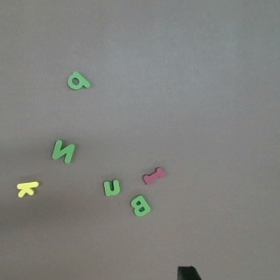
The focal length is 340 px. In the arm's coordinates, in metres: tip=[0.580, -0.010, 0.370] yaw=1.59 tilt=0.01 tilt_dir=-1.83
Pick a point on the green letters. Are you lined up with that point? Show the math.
Green letters: at (137, 211)
Going straight down, the gripper lands at: (93, 160)
Error right in the image ≈ 0.069 m
Error up in the image ≈ -0.083 m
Image right, in the arm's axes = (cos(yaw), sin(yaw)) = (cos(1.59), sin(1.59)) = (-0.019, 1.000)
Image up, in the arm's axes = (-sin(yaw), cos(yaw)) = (-1.000, -0.019)
Move = error right × image right + error up × image up = 0.069 × (-0.019, 1.000) + (-0.083) × (-1.000, -0.019) = (0.082, 0.071) m
Target = tip + move = (0.580, -0.010) + (0.082, 0.071) = (0.662, 0.061) m
Length of the move = √(0.082² + 0.071²) = 0.108 m
Lined up (within 0.02 m)? 0.108 ≥ 0.02, so no
